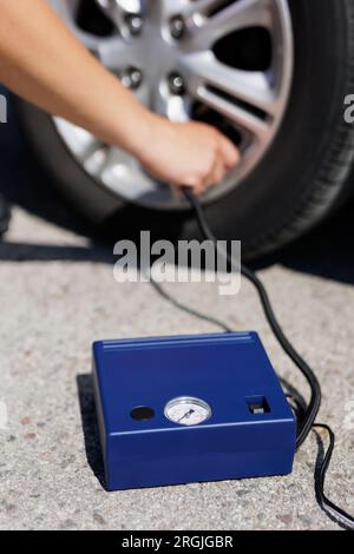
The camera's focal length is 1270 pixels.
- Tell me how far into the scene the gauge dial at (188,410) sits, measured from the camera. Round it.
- about 136 cm
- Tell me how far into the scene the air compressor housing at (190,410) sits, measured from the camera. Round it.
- about 136 cm
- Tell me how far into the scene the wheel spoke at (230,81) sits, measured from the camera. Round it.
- about 168 cm
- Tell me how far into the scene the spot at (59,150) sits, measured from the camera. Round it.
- about 182 cm
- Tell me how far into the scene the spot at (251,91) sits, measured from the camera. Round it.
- about 167 cm
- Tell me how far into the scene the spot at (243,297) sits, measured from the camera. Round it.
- about 172 cm
